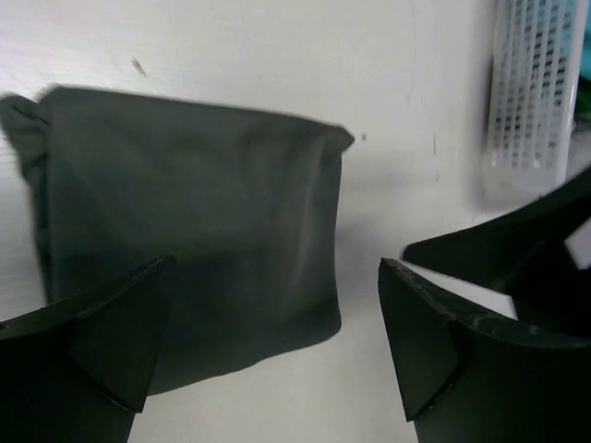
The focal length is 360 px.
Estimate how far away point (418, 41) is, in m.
0.376
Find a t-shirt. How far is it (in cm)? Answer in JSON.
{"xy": [185, 212], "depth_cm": 26.1}
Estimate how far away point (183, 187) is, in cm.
25.8
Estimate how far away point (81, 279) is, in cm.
23.1
